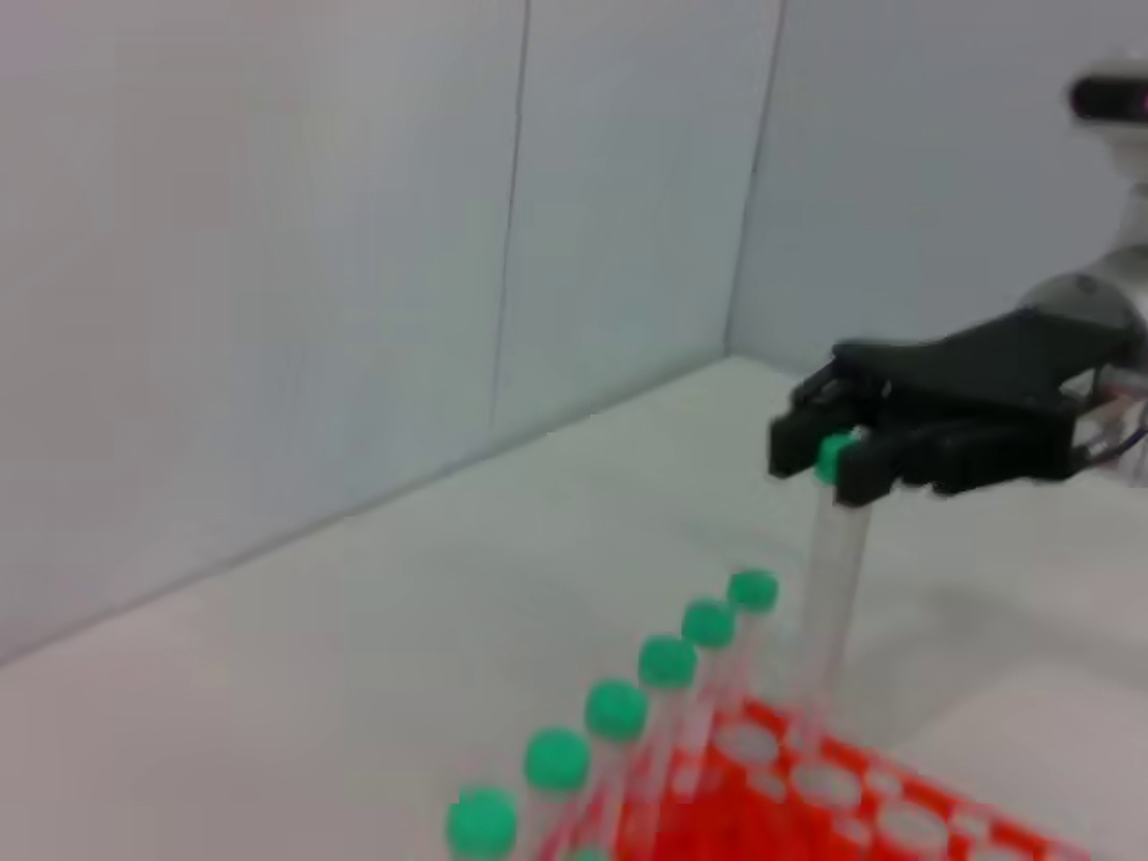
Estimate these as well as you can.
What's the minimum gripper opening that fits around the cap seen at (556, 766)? Best guess: 0.020 meters.
